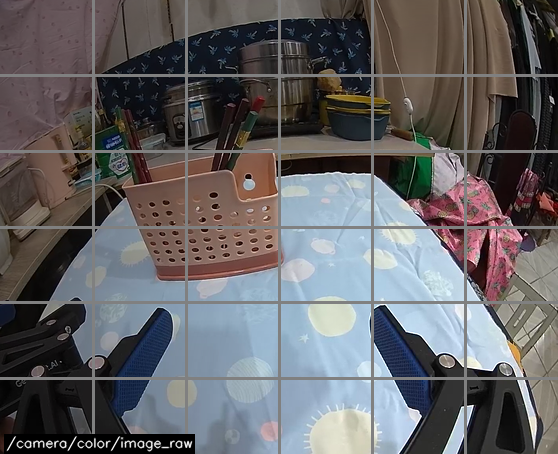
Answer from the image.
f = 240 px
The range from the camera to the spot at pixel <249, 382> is 19.8 centimeters.
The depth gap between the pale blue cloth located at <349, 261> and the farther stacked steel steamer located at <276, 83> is 41.4 centimeters.
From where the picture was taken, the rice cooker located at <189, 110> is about 83.6 centimeters away.
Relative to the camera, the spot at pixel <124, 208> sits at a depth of 52.4 centimeters.
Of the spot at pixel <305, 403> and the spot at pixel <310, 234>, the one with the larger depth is the spot at pixel <310, 234>.
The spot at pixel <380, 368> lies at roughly 19.5 centimeters from the camera.
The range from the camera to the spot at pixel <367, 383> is 18.5 centimeters.
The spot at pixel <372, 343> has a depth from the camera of 22.1 centimeters.
